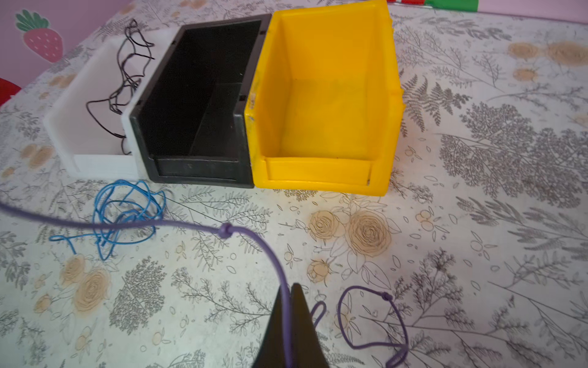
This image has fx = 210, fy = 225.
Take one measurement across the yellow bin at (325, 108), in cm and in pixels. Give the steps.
Real size ≈ 12.2 cm
Edges: (250, 89), (401, 99)
Size in the image = √((401 - 250)² + (99 - 89)²) = 151 px
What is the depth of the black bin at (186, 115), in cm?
24.1
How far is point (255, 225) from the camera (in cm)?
21.3
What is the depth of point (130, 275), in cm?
21.5
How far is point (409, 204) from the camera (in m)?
0.194
